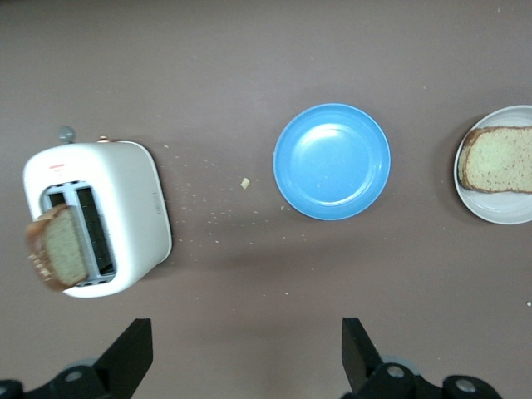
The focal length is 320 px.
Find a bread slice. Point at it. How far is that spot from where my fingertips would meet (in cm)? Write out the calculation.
Where the fingertips would meet: pixel (248, 325), depth ≈ 16.4 cm
Bread slice: pixel (495, 155), depth ≈ 52.8 cm
Ahead = object depth - fingertip depth = 52.8 - 16.4 = 36.4 cm
Right of the fingertips ≈ 38.6 cm
Down from the fingertips ≈ -14.1 cm
Distance = √(ahead² + right² + down²) = √(36.4² + 38.6² + (-14.1)²) = 54.9 cm
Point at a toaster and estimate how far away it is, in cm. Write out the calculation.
Position in the image: (105, 178)
Opposite edges: (80, 143), (120, 291)
Size in the image = √((120 - 80)² + (291 - 143)²) = 153 px
Physical size ≈ 21.5 cm
Distance from the camera = focal length · physical size / size in the image = 320 · 21.5 / 153 = 45.0 cm
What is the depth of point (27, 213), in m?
0.623
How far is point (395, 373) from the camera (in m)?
0.102
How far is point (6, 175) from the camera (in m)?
0.610
